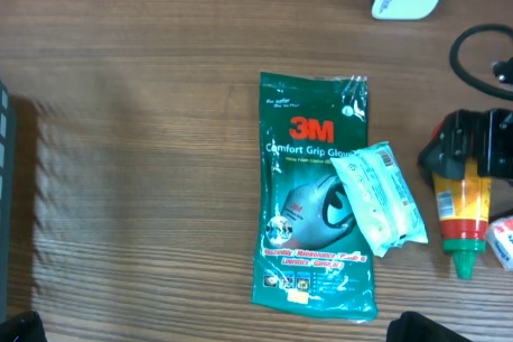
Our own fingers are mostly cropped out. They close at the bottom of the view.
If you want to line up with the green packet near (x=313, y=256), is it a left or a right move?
Right!

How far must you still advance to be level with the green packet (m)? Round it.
Roughly 0.26 meters ahead of the tips.

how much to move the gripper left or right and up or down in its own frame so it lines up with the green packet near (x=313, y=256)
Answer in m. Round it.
It's 0.11 meters right and 0.16 meters down in the gripper's frame.

